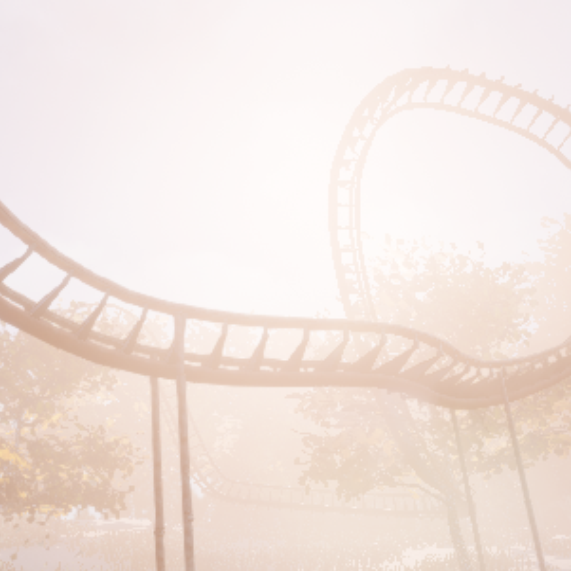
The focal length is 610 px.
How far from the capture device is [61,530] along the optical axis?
6527 cm

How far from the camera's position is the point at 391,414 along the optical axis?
27.2m

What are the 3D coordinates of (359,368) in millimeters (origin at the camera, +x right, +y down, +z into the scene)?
(1840, 2086, 14376)

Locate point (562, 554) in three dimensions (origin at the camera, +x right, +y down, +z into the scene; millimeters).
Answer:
(24041, 23433, 47159)

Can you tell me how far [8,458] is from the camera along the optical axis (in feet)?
87.3

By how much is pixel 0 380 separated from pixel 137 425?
1520 inches

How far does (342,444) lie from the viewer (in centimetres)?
3099

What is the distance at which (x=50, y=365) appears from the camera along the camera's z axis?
3094cm

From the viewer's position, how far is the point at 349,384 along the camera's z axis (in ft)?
45.9

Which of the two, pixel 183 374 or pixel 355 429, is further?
pixel 355 429

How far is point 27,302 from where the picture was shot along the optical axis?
13097 mm

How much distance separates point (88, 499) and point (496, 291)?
23.1m

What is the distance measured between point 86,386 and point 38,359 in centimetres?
304

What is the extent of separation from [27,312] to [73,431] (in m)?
53.4

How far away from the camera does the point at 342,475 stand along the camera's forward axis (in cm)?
3202

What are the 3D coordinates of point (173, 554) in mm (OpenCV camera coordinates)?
(-8578, 21297, 46549)

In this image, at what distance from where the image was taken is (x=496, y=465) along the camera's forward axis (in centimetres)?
3341

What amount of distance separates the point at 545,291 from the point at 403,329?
2618 inches

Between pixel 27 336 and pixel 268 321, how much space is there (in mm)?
24795
